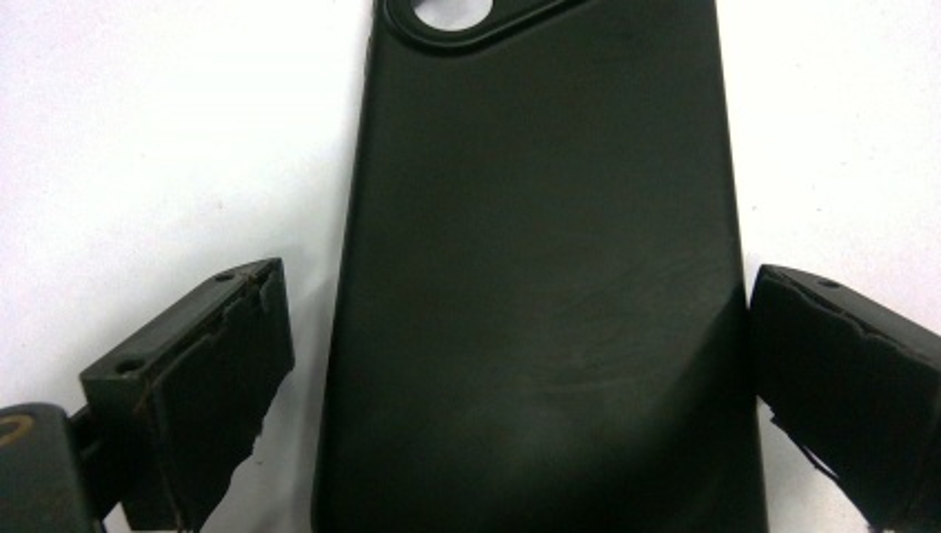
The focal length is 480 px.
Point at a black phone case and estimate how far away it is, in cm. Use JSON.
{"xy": [540, 400], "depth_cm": 8.4}
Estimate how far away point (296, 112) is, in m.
0.109
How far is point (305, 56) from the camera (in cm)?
11.3
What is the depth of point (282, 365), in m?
0.084
